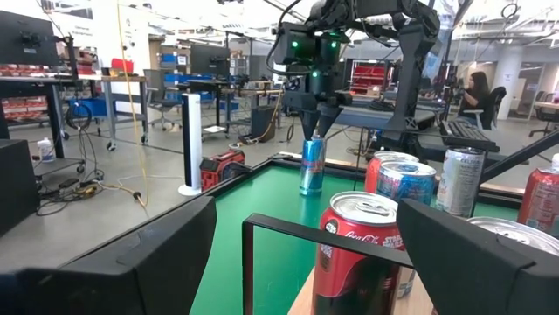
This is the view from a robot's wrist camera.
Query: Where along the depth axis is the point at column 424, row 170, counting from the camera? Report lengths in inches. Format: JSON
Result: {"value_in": 10}
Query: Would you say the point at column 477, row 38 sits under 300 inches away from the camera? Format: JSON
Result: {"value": true}
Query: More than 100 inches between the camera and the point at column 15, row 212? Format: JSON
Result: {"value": false}
